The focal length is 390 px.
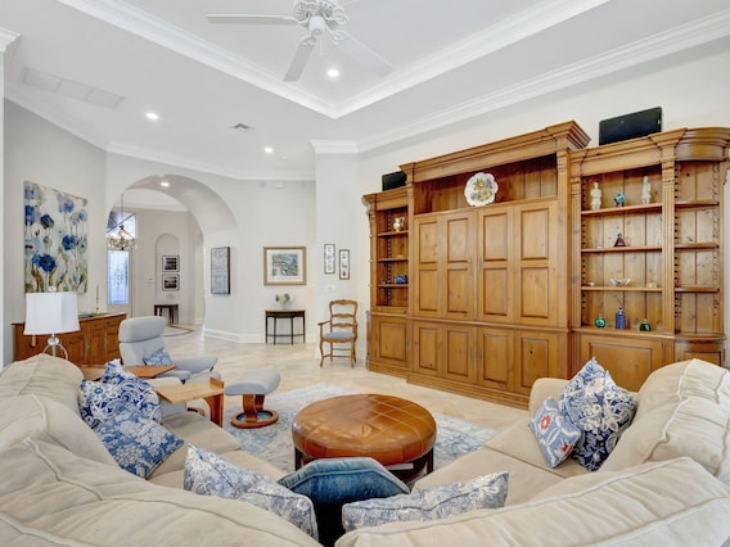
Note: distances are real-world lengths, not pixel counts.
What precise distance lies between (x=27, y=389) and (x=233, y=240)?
22.9ft

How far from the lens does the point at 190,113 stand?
5144 mm

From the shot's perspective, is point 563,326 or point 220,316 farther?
point 220,316

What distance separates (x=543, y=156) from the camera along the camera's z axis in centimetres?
414

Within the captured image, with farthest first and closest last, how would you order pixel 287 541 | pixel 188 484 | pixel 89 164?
pixel 89 164 → pixel 188 484 → pixel 287 541

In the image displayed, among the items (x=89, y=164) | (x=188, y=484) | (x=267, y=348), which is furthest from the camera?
(x=267, y=348)

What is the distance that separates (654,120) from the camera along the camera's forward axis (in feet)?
11.6

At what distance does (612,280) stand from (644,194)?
85 centimetres

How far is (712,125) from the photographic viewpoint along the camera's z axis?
11.4 ft

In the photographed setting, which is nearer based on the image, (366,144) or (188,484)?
(188,484)

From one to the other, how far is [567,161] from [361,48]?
2.29m

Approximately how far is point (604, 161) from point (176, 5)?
4073 mm

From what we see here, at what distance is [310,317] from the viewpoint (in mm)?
8180

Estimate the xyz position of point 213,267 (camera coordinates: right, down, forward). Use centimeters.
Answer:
(-335, -13, 859)

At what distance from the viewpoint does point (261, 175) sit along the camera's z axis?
26.0 feet

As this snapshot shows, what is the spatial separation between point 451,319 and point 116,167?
582cm

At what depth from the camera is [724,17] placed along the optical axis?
10.6 ft

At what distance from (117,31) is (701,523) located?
15.1 ft

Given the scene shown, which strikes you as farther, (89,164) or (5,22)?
(89,164)

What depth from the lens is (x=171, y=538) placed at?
23.3 inches

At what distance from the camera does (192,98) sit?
15.3 ft

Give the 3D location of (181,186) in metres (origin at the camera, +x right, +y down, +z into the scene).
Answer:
(-3.71, -1.75, 7.82)

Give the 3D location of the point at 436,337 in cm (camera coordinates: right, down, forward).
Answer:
(87, 78, 480)
